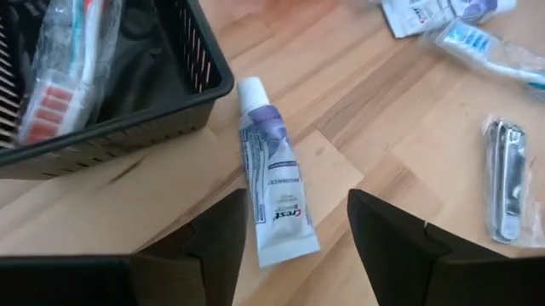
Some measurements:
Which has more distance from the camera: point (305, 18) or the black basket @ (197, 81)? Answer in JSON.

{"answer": "point (305, 18)"}

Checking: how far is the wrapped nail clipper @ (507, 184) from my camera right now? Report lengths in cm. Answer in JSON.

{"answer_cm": 16.5}

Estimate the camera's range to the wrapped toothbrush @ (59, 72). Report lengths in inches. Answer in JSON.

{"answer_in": 4.7}

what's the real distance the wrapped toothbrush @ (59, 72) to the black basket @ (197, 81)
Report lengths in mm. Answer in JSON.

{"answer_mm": 60}

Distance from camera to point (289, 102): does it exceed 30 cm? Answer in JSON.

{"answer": false}

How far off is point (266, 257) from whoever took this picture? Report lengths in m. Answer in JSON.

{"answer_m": 0.130}

